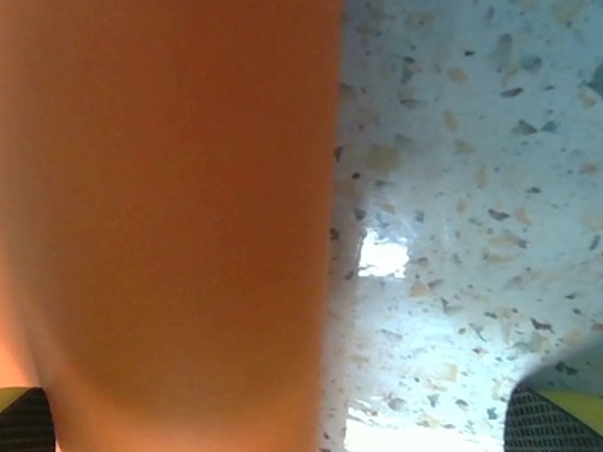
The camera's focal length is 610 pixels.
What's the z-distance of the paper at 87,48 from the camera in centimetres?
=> 7 centimeters.
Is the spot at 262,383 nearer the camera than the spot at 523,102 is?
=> No.
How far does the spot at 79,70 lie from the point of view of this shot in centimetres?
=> 7 centimeters.
